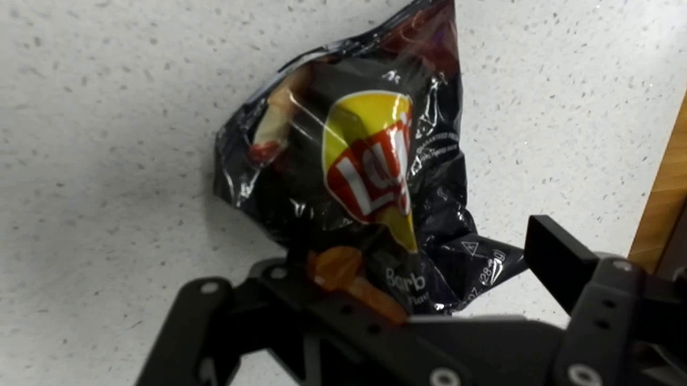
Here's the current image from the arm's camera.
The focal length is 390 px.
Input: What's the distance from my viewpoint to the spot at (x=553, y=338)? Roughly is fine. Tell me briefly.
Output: Roughly 9 cm.
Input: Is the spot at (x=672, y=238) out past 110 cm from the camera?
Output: yes
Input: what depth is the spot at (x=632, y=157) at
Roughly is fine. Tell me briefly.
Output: 24 cm.
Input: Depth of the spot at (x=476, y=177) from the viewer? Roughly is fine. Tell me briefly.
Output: 22 cm.
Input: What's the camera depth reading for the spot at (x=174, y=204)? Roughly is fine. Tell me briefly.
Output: About 18 cm.
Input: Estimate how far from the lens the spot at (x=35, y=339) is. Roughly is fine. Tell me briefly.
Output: About 19 cm from the camera.
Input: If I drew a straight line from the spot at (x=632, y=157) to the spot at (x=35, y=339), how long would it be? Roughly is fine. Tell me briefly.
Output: They're about 35 cm apart.
